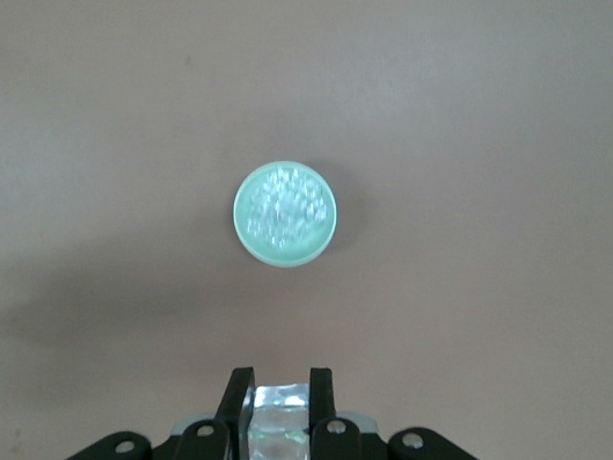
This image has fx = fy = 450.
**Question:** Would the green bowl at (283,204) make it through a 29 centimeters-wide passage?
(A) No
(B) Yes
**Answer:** B

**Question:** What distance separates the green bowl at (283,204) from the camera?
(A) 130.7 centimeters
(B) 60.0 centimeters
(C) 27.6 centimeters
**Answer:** B

